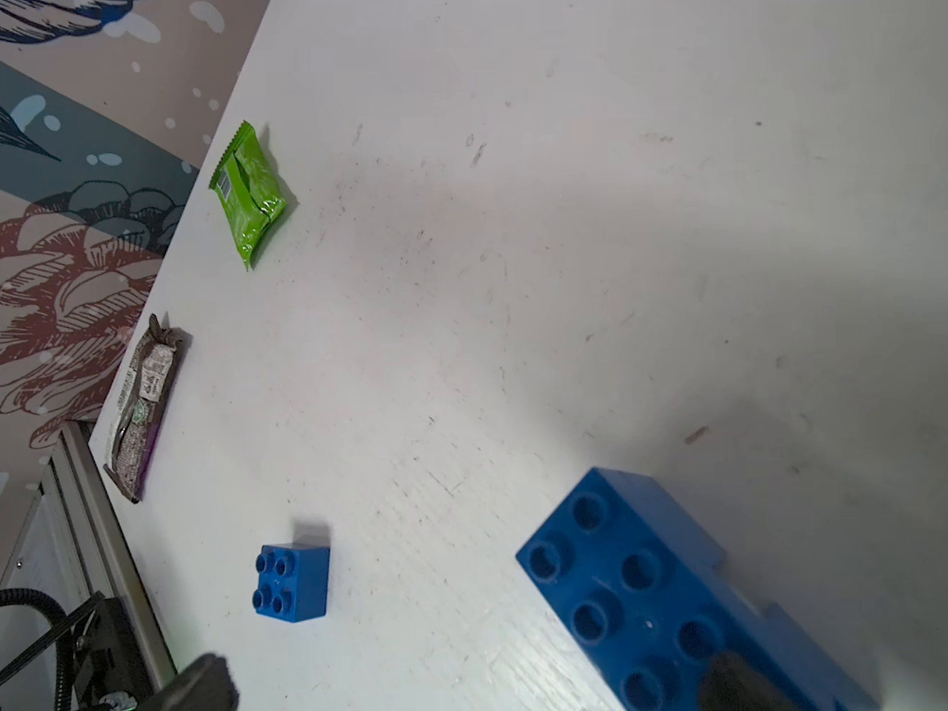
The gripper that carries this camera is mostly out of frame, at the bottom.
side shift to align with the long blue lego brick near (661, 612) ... right: 4 centimetres
